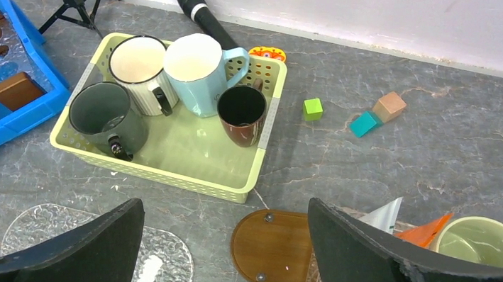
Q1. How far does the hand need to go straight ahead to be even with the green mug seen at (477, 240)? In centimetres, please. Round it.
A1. approximately 7 cm

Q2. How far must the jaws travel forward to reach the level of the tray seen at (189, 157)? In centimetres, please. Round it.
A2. approximately 24 cm

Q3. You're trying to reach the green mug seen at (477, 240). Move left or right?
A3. right

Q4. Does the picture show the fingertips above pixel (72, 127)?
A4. no

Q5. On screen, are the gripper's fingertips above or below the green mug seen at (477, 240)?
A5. above

